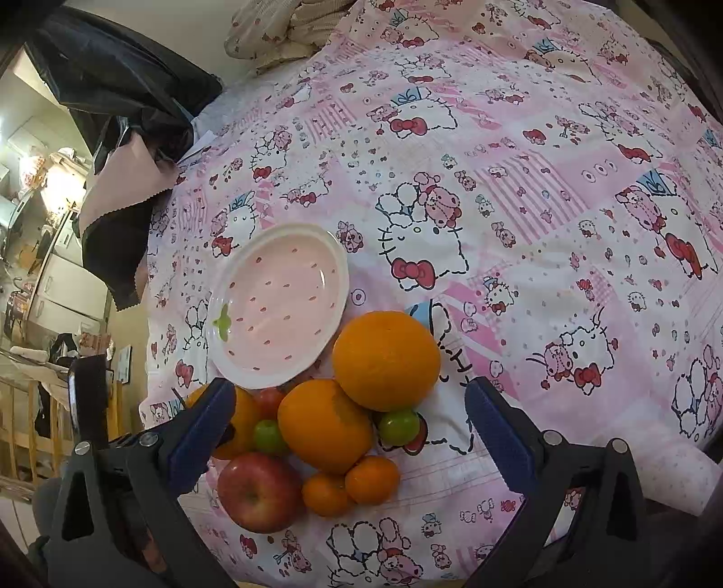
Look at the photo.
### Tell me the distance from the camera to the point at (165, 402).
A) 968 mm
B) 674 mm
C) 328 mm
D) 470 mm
C

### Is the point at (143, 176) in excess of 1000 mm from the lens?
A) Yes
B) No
B

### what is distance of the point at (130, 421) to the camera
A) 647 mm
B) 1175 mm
B

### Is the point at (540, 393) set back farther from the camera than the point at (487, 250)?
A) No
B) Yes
A

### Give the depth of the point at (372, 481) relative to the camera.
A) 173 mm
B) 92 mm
A

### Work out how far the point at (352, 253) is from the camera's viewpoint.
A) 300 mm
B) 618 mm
A

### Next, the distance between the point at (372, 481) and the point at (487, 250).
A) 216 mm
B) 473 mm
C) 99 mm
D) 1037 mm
A

